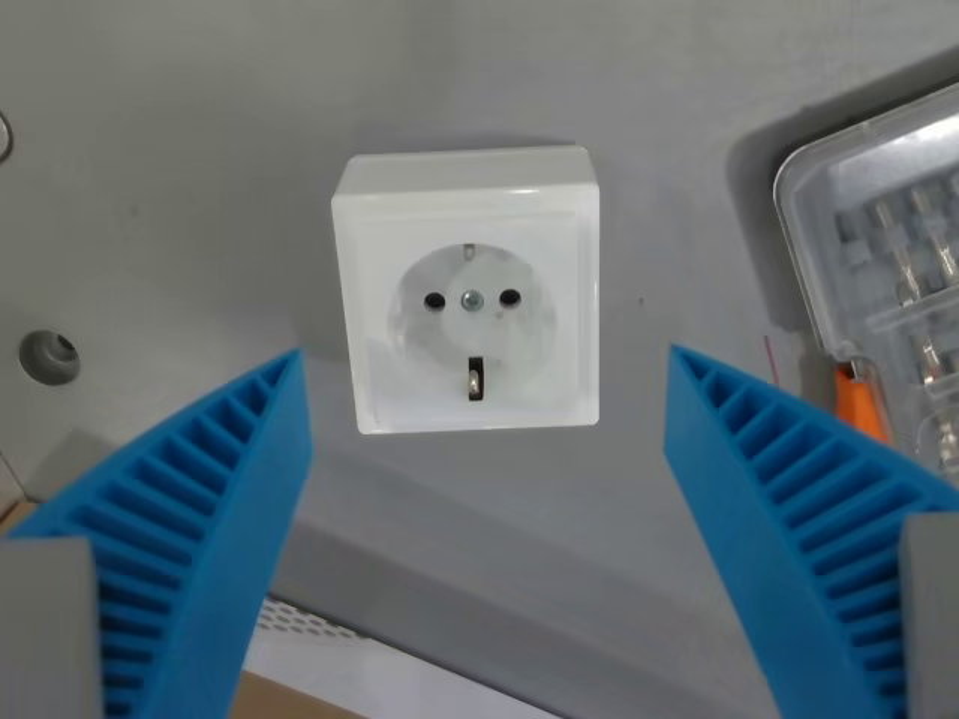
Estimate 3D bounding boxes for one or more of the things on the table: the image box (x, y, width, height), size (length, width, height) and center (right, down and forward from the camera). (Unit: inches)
white power socket: [333, 147, 266, 286]; [2.4, 2.3, 2.0]; [-0.1, -0.8, 9.2] in

